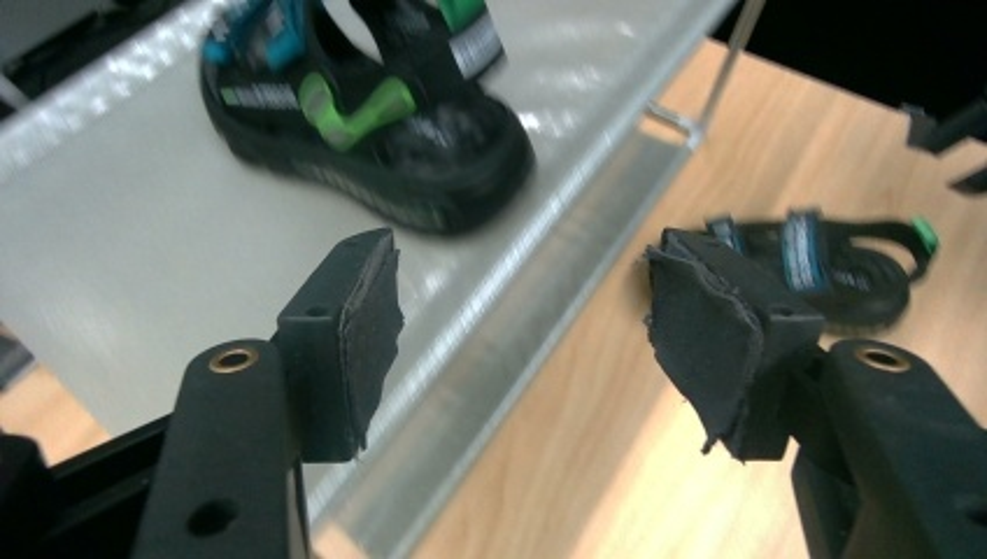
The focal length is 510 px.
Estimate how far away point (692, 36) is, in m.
0.265
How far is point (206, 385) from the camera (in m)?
0.068
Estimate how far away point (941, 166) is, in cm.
45.1
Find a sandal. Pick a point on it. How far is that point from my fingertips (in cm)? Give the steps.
Where the fingertips would meet: at (538, 288), depth ≈ 11.2 cm
Sandal: at (389, 129), depth ≈ 20.3 cm
Ahead = object depth − fingertip depth = 20.3 − 11.2 = 9.1 cm
Right of the fingertips ≈ -5.2 cm
Down from the fingertips ≈ -6.2 cm
Distance = √(ahead² + right² + down²) = √(9.1² + (-5.2)² + (-6.2)²) = 12.2 cm
